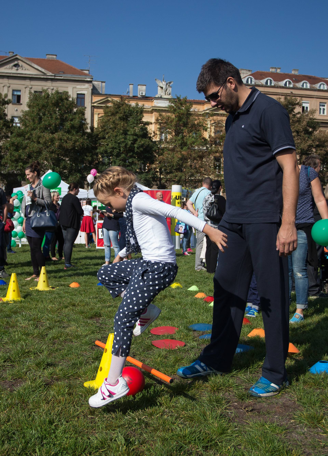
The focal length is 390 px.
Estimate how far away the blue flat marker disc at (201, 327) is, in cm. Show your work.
Opposite edges: (188, 326), (212, 326)
Real size ≈ 30.1 cm
Size in the image = 212 − 188 = 24 px
Distance from the camera = focal length × real size / size in the image = 390 × 30.1 / 24 = 489.1 cm
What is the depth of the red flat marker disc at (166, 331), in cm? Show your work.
Opposite edges: (150, 331), (178, 329)
Real size ≈ 34.6 cm
Size in the image = √((178 − 150)² + (331 − 329)²) = 28 px
Distance from the camera = focal length × real size / size in the image = 390 × 34.6 / 28 = 481.9 cm
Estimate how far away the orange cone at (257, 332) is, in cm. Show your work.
Opposite edges: (247, 335), (264, 336)
Real size ≈ 21.0 cm
Size in the image = √((264 − 247)² + (336 − 335)²) = 17 px
Distance from the camera = focal length × real size / size in the image = 390 × 21.0 / 17 = 481.8 cm
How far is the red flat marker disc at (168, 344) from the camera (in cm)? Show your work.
Opposite edges: (152, 344), (185, 344)
Real size ≈ 35.5 cm
Size in the image = 185 − 152 = 33 px
Distance from the camera = focal length × real size / size in the image = 390 × 35.5 / 33 = 419.5 cm
